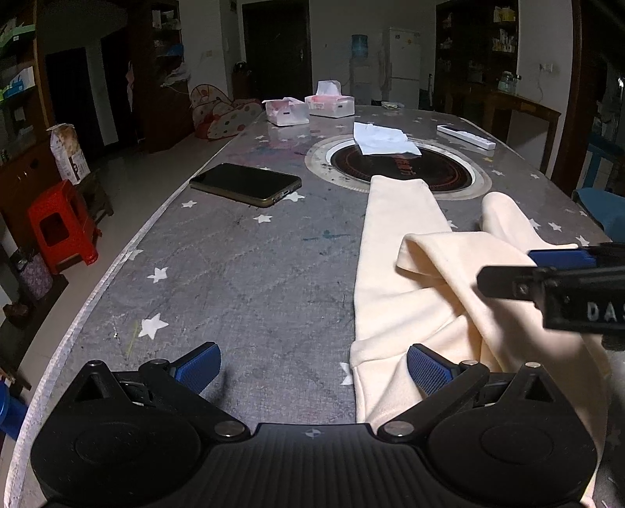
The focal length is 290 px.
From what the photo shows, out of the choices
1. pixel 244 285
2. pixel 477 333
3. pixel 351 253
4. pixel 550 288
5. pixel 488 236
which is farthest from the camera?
pixel 351 253

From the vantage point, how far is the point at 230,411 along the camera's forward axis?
152mm

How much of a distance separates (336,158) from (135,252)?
0.340 m

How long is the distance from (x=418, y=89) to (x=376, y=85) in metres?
0.666

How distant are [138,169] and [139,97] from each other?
1.056 meters

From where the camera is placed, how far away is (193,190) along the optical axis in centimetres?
38.8

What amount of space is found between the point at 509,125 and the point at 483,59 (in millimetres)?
1175

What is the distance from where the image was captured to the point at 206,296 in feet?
0.735

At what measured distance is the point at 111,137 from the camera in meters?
3.380

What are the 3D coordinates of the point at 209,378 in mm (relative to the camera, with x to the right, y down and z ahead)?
(-48, 48, 122)

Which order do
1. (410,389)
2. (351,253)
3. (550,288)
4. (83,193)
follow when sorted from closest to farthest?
(550,288) → (410,389) → (351,253) → (83,193)

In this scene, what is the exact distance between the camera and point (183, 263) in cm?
25.8

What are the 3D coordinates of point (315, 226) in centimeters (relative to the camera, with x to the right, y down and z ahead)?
(0.1, -4.9, 29.3)

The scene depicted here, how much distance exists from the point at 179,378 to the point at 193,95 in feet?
14.198

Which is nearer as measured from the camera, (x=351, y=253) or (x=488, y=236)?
(x=488, y=236)

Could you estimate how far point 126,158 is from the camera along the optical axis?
3.048 meters

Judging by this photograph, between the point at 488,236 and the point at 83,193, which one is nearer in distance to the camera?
the point at 488,236

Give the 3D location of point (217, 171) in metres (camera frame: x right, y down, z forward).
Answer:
(-0.147, -0.157, 0.406)

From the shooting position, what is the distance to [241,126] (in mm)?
3007

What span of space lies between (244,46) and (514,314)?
5029mm

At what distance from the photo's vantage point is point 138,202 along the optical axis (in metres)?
1.922

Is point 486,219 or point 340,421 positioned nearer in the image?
point 340,421

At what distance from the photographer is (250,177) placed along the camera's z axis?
37.5 centimetres
